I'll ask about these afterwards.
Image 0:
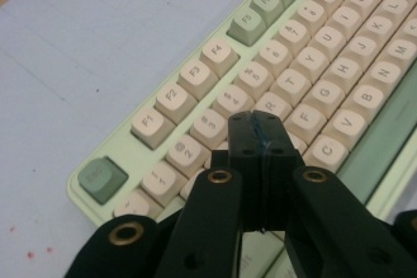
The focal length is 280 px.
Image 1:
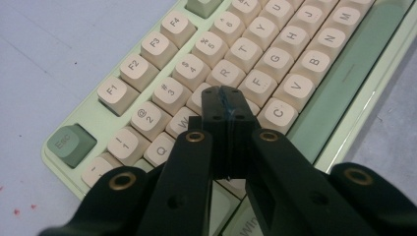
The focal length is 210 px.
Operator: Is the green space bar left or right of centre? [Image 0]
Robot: right
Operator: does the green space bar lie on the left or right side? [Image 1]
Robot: right
